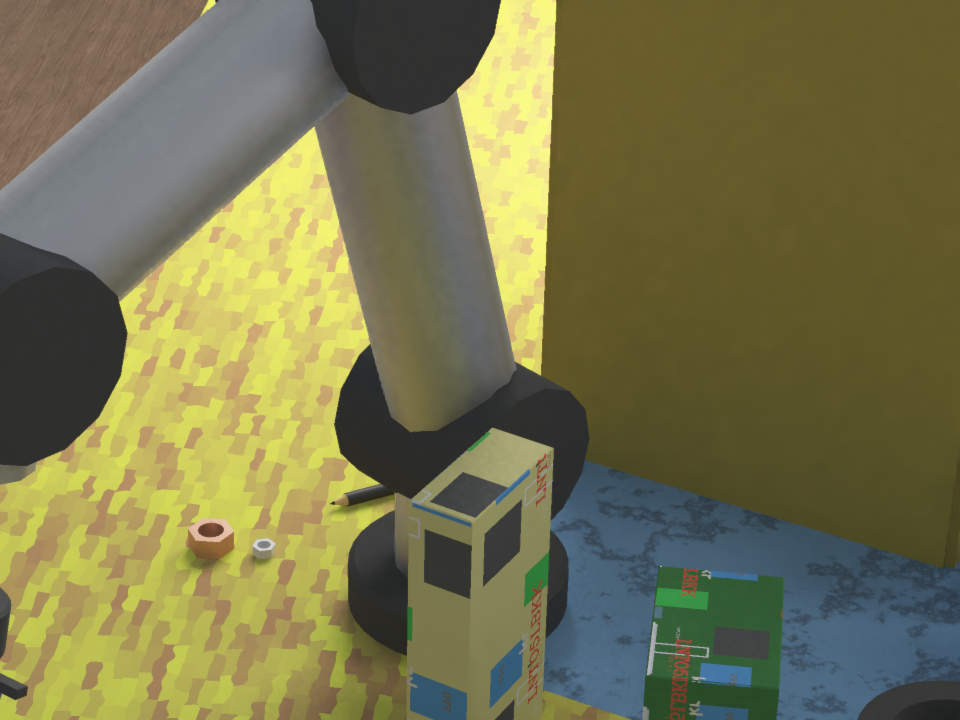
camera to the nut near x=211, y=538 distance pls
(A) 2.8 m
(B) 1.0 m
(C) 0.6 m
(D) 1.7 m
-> (D) 1.7 m
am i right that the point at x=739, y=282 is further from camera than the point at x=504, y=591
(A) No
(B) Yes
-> (B) Yes
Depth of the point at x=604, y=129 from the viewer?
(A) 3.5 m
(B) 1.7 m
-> (B) 1.7 m
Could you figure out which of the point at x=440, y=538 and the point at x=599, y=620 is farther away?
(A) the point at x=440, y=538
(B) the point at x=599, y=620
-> (B) the point at x=599, y=620
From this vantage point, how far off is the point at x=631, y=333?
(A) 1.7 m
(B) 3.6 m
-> (A) 1.7 m
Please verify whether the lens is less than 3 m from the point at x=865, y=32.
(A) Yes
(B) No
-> (A) Yes
